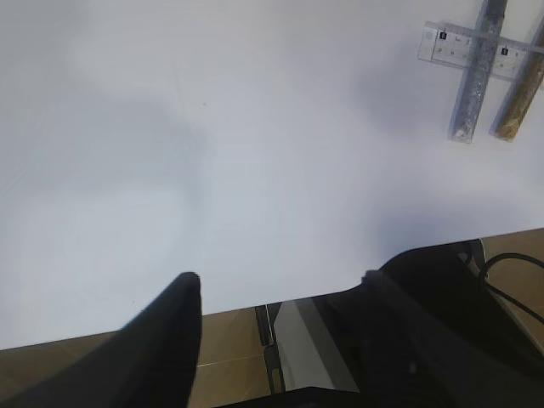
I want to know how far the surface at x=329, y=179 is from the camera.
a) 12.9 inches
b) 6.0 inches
a
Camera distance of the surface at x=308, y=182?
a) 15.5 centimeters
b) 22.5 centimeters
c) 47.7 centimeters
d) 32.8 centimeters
d
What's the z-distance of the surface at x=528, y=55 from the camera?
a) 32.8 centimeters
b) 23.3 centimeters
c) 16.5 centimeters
a
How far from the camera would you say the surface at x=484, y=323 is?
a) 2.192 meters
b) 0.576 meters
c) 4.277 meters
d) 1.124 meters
b
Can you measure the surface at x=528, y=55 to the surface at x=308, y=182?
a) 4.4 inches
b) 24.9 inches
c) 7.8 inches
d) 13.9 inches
c
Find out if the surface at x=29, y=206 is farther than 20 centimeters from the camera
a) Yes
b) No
a
